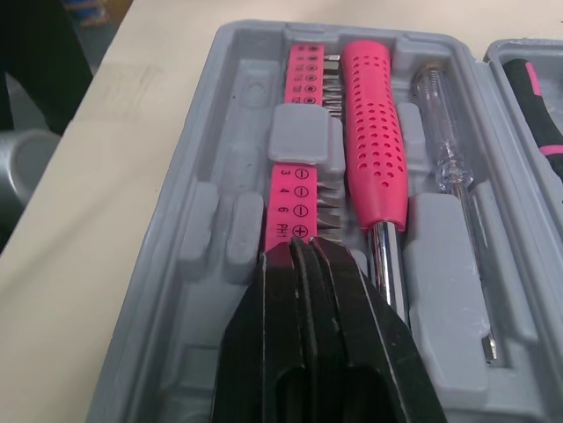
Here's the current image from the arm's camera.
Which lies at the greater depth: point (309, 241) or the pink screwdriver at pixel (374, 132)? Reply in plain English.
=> The pink screwdriver at pixel (374, 132), I'd say.
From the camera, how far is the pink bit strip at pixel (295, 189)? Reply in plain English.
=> I'd estimate 116 mm.
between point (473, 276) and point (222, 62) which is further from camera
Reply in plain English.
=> Point (222, 62) is the more distant one.
